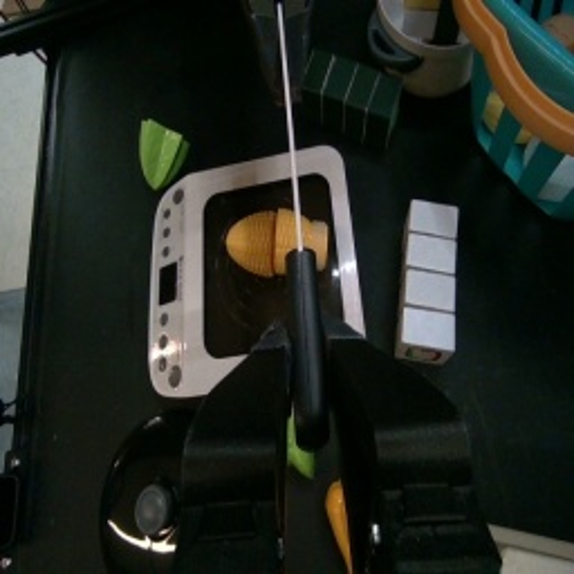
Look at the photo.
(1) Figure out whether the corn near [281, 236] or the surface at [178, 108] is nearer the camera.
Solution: corn near [281, 236]
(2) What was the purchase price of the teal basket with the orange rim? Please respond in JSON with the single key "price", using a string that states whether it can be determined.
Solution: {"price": "cannot be determined from the photo"}
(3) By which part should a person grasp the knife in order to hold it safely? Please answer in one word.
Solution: Handle
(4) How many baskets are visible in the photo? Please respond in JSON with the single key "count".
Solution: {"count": 1}
